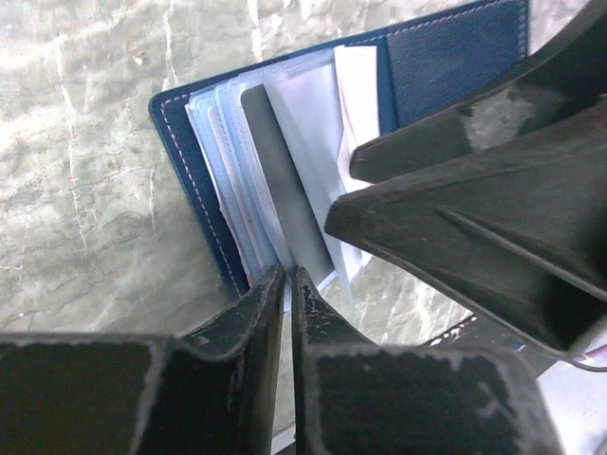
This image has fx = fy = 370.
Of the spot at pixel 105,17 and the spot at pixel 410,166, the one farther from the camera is the spot at pixel 410,166.
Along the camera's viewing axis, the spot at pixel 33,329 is 123 millimeters out.
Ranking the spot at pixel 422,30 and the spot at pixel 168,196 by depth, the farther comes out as the spot at pixel 422,30.
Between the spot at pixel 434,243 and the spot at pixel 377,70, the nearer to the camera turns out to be the spot at pixel 434,243.
